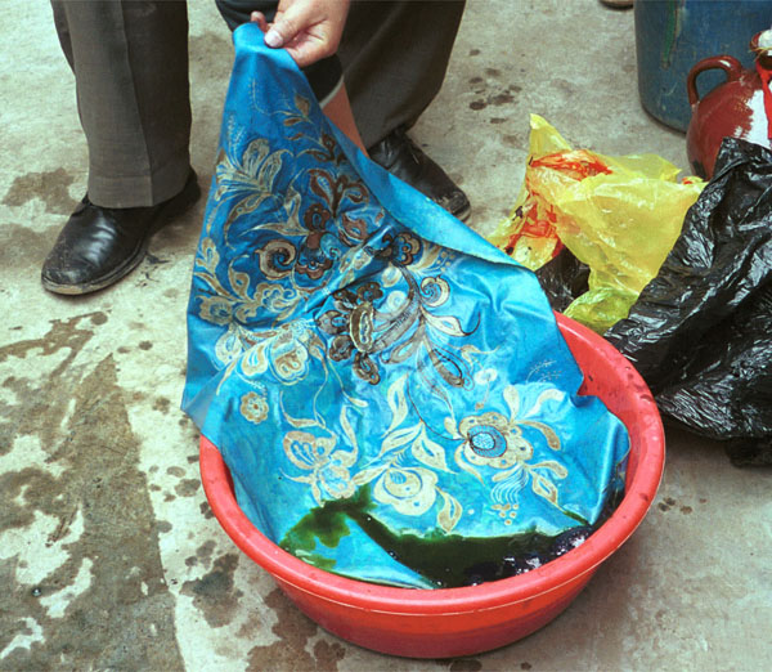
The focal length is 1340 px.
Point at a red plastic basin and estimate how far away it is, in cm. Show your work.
Position in the image: (483, 601)
Opposite edges: (301, 609), (664, 455)
Size in pixels = √((664 − 301)² + (609 − 455)²) = 394 px
Physical size ≈ 36.6 cm
Depth = focal length × physical size ÷ size in pixels = 1340 × 36.6 ÷ 394 = 124.5 cm
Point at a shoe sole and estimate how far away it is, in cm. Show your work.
Position in the image: (138, 252)
Opposite edges: (64, 295), (200, 193)
Size in pixels = √((200 − 64)² + (295 − 193)²) = 170 px
Physical size ≈ 23.5 cm
Depth = focal length × physical size ÷ size in pixels = 1340 × 23.5 ÷ 170 = 185.2 cm
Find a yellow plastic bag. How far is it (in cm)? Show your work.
Position in the image: (597, 220)
Opposite edges: (525, 174), (664, 259)
Size in pixels = √((664 − 525)² + (259 − 174)²) = 163 px
Physical size ≈ 19.0 cm
Depth = focal length × physical size ÷ size in pixels = 1340 × 19.0 ÷ 163 = 156.2 cm
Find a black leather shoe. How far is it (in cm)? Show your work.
Position in the image: (108, 242)
Opposite edges: (43, 282), (198, 187)
Size in pixels = √((198 − 43)² + (282 − 187)²) = 182 px
Physical size ≈ 24.2 cm
Depth = focal length × physical size ÷ size in pixels = 1340 × 24.2 ÷ 182 = 178.2 cm
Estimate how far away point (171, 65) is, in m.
1.693
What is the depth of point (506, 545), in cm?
133.4
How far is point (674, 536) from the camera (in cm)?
141.9
